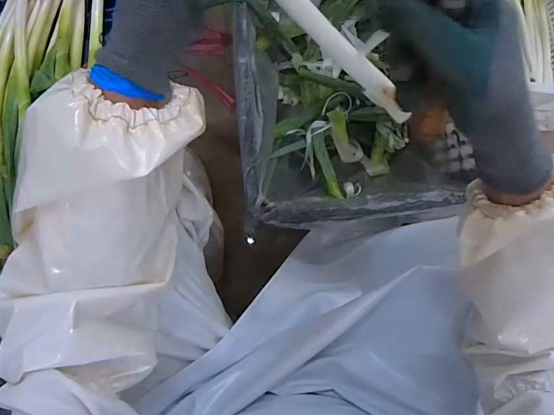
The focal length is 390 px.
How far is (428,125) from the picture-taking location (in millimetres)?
263

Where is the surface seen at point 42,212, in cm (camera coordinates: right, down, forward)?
(-15.0, 0.7, 21.7)

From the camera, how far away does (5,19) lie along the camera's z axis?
552 mm

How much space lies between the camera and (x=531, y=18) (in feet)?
2.419

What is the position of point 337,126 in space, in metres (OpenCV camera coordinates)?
(0.108, -0.143, 0.675)

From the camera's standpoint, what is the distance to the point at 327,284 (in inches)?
20.30

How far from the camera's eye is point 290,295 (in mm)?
488

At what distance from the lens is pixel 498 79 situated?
0.591ft

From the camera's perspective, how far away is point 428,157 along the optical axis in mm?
600

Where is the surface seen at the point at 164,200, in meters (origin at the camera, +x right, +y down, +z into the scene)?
(-0.085, -0.004, 0.286)

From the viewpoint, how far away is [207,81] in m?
0.806

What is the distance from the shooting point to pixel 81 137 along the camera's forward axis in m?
0.197
